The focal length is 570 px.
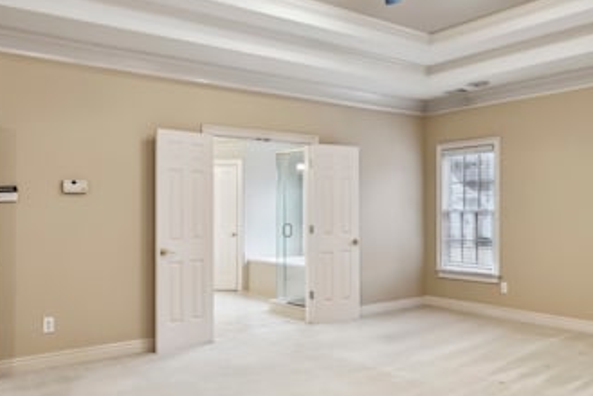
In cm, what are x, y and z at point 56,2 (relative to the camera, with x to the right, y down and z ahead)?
(-169, -139, 435)

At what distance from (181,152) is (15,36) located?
156 centimetres

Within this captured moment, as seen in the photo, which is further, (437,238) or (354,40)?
(437,238)

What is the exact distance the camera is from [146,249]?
5.38 metres

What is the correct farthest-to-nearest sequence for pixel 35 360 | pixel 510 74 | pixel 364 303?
pixel 364 303
pixel 510 74
pixel 35 360

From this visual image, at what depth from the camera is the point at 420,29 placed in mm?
5415

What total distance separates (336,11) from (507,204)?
3.06 m

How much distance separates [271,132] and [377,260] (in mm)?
2140

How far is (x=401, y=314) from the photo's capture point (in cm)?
680

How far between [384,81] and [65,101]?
3.17 meters

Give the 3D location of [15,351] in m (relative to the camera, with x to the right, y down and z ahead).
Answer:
(-2.20, 1.23, 4.74)

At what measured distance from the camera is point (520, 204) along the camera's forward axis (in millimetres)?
6246

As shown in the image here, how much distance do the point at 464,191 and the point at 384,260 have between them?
4.40 feet

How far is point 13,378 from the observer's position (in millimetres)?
4575

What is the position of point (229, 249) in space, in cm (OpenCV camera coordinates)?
(-101, 82, 911)

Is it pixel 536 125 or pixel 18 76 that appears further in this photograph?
pixel 536 125

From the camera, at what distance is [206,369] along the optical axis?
15.3 ft

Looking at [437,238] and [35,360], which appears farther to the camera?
[437,238]

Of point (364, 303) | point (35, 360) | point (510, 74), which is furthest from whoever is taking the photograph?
point (364, 303)

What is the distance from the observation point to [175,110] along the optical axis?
558 centimetres

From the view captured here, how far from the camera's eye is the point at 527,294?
6.10 m

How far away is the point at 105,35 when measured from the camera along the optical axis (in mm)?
4792

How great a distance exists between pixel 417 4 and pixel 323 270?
3.06 meters
